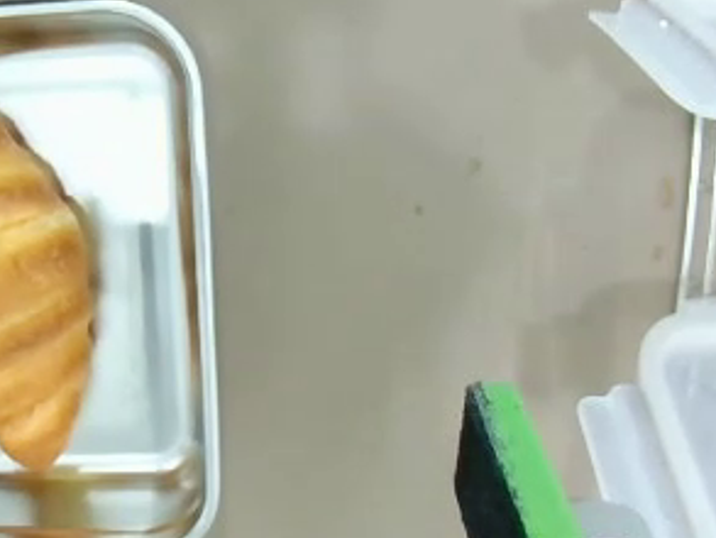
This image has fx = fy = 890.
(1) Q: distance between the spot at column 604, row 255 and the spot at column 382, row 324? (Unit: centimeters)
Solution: around 9.0 cm
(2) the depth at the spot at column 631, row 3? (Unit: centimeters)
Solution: around 25.1 cm
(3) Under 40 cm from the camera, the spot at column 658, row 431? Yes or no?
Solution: yes
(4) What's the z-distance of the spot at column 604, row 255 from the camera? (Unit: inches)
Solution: around 13.2 in
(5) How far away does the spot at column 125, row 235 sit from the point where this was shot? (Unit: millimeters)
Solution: around 311 mm
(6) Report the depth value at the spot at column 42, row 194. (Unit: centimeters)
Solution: around 28.0 cm
